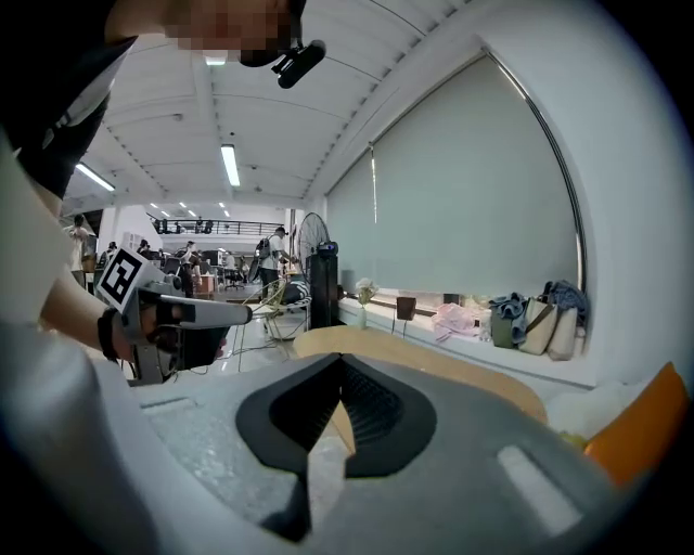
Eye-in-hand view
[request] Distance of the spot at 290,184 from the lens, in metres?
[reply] Looks like 3.224m.
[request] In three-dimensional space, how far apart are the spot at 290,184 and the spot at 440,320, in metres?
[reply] Around 3.679m, point to point.
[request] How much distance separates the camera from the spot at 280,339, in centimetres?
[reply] Depth: 169.9cm.
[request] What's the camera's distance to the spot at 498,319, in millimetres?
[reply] It's about 659mm away.
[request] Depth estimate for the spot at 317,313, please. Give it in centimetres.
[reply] Depth: 189.3cm.
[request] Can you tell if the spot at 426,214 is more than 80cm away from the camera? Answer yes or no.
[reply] yes
